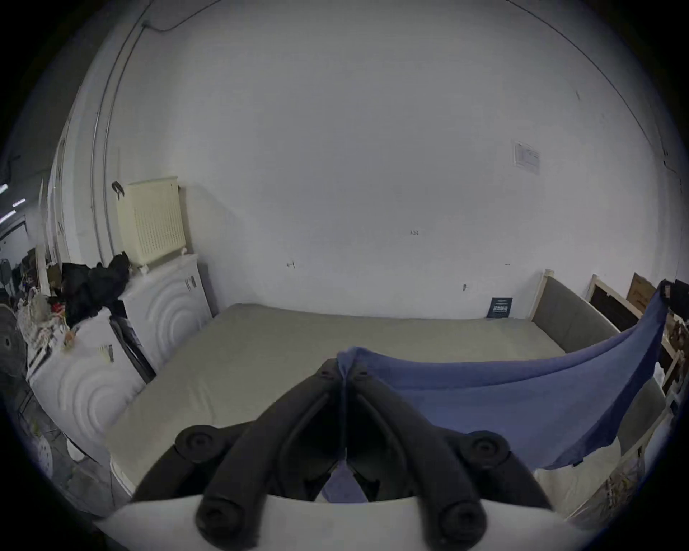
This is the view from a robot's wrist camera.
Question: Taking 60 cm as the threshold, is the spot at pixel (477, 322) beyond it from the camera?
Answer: Yes.

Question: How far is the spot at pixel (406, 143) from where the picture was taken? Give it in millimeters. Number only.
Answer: 786

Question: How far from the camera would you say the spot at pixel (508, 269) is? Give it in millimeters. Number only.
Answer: 933

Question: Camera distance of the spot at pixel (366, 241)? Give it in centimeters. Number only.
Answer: 99.5

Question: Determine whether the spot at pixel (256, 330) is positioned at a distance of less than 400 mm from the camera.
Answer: No.

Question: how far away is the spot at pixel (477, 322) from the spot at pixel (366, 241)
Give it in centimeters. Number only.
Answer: 79.6

